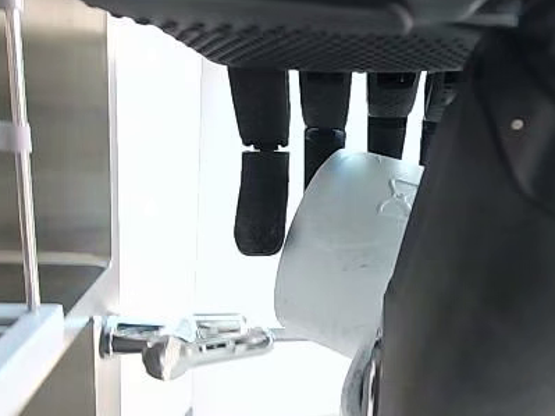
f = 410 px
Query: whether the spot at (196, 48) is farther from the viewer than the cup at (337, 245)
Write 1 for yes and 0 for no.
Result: 0
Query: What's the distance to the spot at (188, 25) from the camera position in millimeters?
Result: 65 mm
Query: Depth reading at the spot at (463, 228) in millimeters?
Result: 53 mm
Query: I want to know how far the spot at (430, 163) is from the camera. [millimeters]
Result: 59 mm
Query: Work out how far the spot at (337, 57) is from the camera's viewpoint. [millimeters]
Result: 85 mm
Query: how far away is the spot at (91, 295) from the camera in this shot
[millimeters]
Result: 420 mm
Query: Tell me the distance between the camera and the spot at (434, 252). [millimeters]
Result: 58 mm
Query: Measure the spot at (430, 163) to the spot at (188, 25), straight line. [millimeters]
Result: 42 mm
